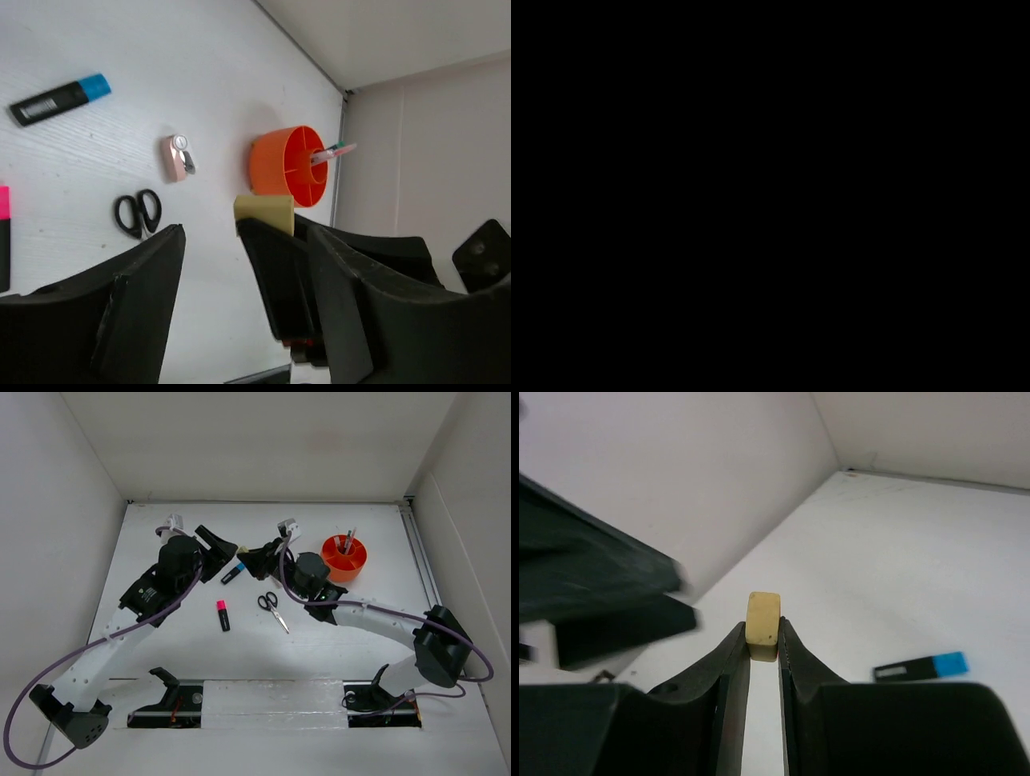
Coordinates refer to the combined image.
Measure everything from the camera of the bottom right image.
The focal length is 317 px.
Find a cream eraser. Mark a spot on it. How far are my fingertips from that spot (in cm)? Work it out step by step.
Where the fingertips would meet: pixel (765, 627), depth ≈ 14.9 cm
Cream eraser: pixel (763, 622), depth ≈ 12.7 cm
Ahead = object depth - fingertip depth = 12.7 - 14.9 = -2.2 cm
Right of the fingertips ≈ 0.0 cm
Down from the fingertips ≈ -0.5 cm
Total distance = √(ahead² + right² + down²) = √((-2.2)² + 0.0² + (-0.5)²) = 2.3 cm
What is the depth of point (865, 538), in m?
0.573
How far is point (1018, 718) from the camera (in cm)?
30.6
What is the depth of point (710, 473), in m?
0.642
